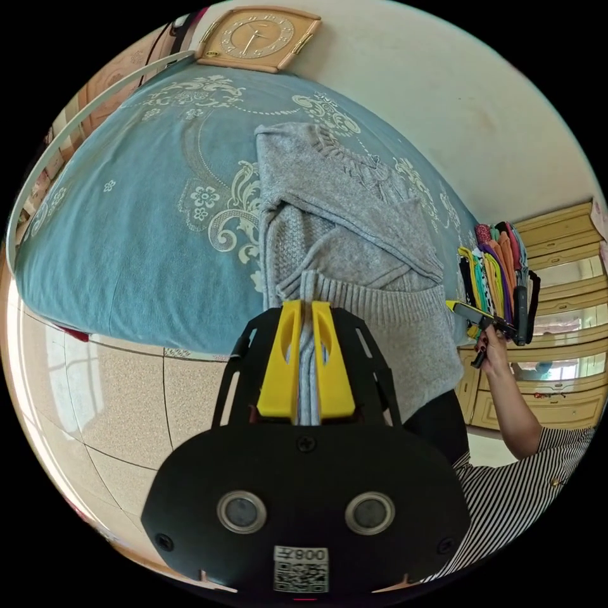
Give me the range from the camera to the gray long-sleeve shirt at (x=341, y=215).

186mm.

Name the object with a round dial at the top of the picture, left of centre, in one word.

Clock

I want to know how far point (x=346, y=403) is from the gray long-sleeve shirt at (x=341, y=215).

191mm.

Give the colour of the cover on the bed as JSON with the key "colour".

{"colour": "blue"}

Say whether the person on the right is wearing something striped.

Yes, it is striped.

